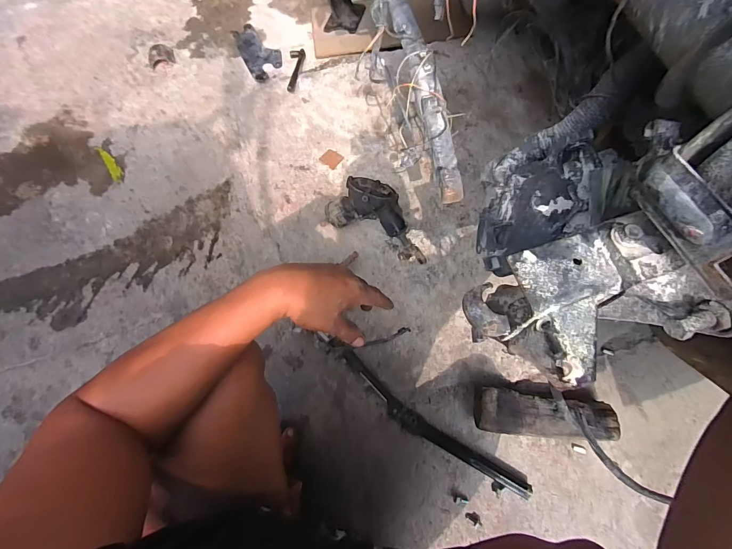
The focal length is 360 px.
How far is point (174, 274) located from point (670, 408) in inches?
45.76

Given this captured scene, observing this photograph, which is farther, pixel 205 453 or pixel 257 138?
pixel 257 138

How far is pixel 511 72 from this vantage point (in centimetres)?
109.5

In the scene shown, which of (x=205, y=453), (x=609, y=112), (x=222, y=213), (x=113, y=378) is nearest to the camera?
(x=113, y=378)

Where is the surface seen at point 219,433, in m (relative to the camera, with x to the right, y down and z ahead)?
(-0.157, 0.170, 0.382)

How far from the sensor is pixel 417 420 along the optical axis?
724 mm

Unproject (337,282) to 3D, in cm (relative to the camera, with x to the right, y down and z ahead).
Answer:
(-3.1, 0.8, 38.8)

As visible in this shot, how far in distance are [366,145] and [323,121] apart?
0.508 ft

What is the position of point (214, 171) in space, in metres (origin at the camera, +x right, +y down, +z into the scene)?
(-0.426, -0.290, 1.009)

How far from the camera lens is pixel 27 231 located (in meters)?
0.958

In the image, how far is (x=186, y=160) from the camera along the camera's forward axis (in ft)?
3.371

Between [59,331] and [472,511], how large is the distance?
39.30 inches

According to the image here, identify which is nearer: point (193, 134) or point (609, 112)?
point (609, 112)

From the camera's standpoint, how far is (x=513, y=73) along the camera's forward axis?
1.092 metres

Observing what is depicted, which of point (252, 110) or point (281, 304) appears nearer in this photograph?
point (281, 304)

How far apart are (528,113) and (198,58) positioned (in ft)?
3.493

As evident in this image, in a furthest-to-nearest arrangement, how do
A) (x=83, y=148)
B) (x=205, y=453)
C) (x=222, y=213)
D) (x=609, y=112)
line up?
(x=83, y=148) > (x=222, y=213) > (x=609, y=112) > (x=205, y=453)

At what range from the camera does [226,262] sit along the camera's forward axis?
904 millimetres

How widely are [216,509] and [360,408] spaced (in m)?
0.415

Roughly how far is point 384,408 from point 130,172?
957 mm

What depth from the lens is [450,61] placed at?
110.8 cm

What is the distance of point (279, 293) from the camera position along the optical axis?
352 mm

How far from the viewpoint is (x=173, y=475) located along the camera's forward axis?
37.3cm
